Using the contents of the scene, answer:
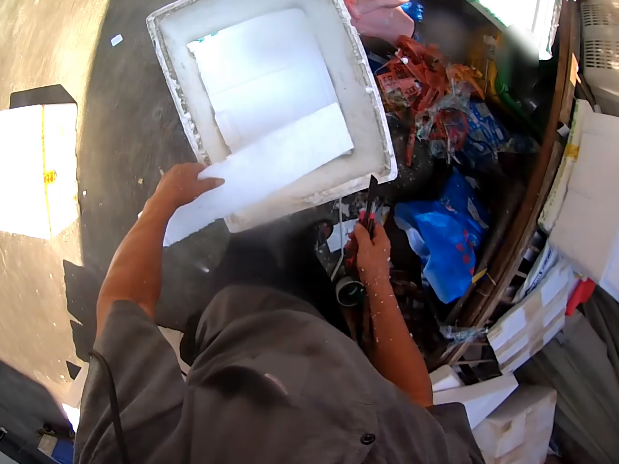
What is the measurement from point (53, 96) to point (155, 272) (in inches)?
50.75

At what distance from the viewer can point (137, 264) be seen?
349 millimetres

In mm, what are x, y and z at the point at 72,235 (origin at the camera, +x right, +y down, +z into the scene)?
(-1264, 29, 1143)

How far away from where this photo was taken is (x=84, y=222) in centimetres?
112.1

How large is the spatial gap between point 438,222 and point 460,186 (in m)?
0.198

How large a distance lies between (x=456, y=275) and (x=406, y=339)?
362 millimetres

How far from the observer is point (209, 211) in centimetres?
59.1

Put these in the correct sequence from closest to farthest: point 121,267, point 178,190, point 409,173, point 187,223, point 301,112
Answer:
point 121,267
point 178,190
point 187,223
point 301,112
point 409,173

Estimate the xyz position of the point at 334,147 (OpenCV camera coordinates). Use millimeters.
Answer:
(63, -200, 658)

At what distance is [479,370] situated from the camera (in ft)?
4.371

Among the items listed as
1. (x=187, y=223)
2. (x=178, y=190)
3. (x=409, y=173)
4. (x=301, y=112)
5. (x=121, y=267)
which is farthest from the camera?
(x=409, y=173)

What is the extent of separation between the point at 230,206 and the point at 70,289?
1453 mm

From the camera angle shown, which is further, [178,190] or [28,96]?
[28,96]

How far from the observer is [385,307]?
1.592 feet

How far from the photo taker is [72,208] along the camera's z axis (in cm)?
100.5

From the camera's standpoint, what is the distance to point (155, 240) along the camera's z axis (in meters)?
0.401

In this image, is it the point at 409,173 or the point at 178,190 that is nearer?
the point at 178,190

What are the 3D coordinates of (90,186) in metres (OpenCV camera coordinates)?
(-1.035, -0.220, 1.051)

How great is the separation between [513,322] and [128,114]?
66.17 inches

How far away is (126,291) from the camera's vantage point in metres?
0.322

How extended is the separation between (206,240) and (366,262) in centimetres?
99.6

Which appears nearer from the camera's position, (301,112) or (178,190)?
(178,190)

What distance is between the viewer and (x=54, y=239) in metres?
1.113
